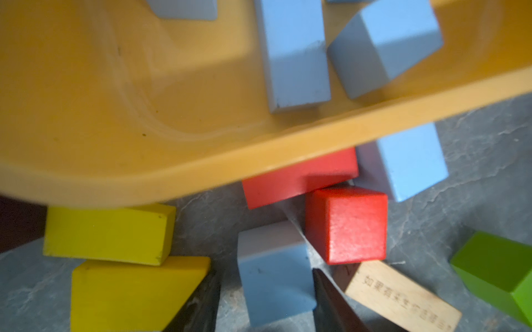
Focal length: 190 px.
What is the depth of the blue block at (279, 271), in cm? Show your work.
Physical size ≈ 3.0 cm
Edges: (241, 280), (310, 265)
Size in the image = √((310 − 241)² + (280 − 265)²) = 71 px
Distance = focal length × physical size ÷ size in the image = 190 × 3.0 ÷ 71 = 8.0 cm
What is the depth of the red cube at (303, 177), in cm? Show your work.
Physical size ≈ 5.8 cm
Edges: (245, 195), (356, 161)
Size in the image = √((356 − 245)² + (195 − 161)²) = 116 px
Distance = focal length × physical size ÷ size in the image = 190 × 5.8 ÷ 116 = 9.5 cm
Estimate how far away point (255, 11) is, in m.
0.09
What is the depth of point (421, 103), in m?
0.04
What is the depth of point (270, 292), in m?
0.08
